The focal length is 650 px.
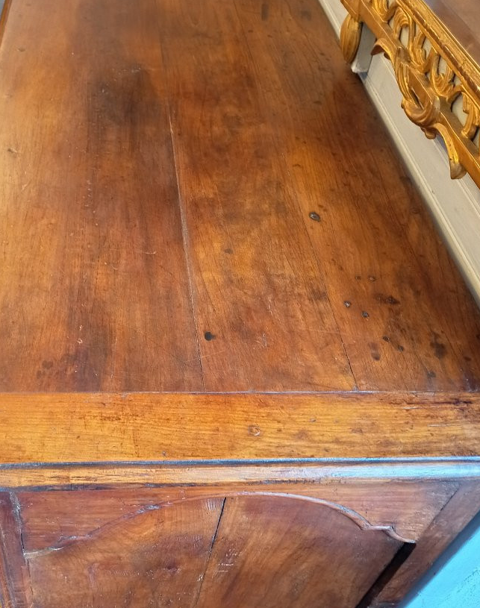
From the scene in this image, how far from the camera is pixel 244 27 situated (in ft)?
3.78

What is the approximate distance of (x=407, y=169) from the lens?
2.92 ft

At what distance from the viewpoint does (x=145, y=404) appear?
55cm

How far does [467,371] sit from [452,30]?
0.37 meters

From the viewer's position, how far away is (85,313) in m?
0.61

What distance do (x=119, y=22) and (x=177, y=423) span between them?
2.67 feet

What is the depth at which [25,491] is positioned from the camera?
20.3 inches

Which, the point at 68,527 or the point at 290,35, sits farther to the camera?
the point at 290,35

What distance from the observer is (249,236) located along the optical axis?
0.74 meters

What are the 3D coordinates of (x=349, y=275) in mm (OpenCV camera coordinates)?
(119, -30, 715)

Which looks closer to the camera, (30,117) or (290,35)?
(30,117)

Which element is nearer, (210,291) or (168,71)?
(210,291)

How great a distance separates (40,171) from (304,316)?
36 centimetres

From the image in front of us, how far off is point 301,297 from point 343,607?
1.40 feet

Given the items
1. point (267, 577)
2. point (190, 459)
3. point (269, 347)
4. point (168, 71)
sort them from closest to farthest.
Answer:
point (190, 459) → point (269, 347) → point (267, 577) → point (168, 71)

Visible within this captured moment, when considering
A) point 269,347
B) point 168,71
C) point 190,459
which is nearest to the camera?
point 190,459

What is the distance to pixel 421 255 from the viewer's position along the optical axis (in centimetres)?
76

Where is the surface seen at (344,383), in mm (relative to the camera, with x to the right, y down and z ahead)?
(96, 74, 596)

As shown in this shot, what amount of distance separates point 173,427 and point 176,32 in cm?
80

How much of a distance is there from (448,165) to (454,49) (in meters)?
0.13

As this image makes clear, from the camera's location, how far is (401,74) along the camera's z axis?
2.74ft

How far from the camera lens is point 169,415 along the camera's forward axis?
1.78 ft

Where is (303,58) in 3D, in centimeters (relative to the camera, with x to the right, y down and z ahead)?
(10, -40, 109)
